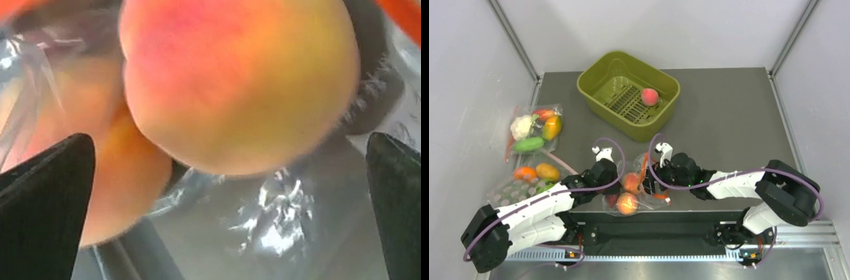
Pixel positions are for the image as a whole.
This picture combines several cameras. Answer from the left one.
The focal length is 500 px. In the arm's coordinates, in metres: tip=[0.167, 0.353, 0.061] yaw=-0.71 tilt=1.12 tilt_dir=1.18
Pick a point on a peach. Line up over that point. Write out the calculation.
Peach: at (236, 53)
Spot straight below the gripper: (229, 144)
Offset right in the image ≈ 0.008 m
Offset up in the image ≈ 0.026 m
Image right, in the arm's axes = (cos(yaw), sin(yaw)) = (cos(-0.71), sin(-0.71)) = (0.758, -0.652)
Image up, in the arm's axes = (-sin(yaw), cos(yaw)) = (0.652, 0.758)
Move = offset right × image right + offset up × image up = 0.008 × (0.758, -0.652) + 0.026 × (0.652, 0.758) = (0.023, 0.014) m
New position = tip + move = (0.167, 0.353) + (0.023, 0.014) = (0.190, 0.367) m
Length of the move = √(0.023² + 0.014²) = 0.027 m
Already lined up (within 0.02 m)? 0.027 ≥ 0.02, so no
